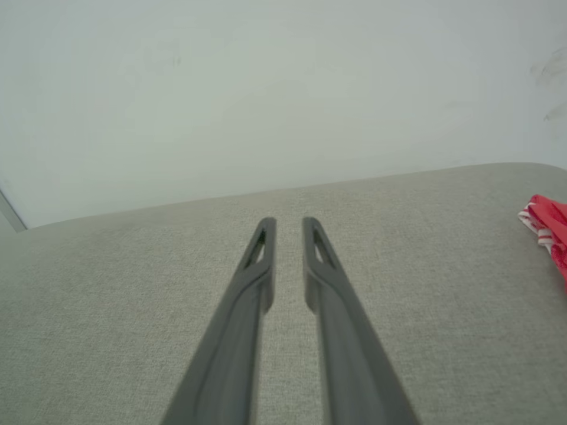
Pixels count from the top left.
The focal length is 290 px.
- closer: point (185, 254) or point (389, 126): point (185, 254)
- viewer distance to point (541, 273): 24.9 centimeters
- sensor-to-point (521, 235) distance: 29.5 centimeters
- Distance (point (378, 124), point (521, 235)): 38.5 centimeters
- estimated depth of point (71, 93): 67.1 centimeters
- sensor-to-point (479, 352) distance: 20.3 centimeters
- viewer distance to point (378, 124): 61.4 centimeters
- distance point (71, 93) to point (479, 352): 87.9 centimeters
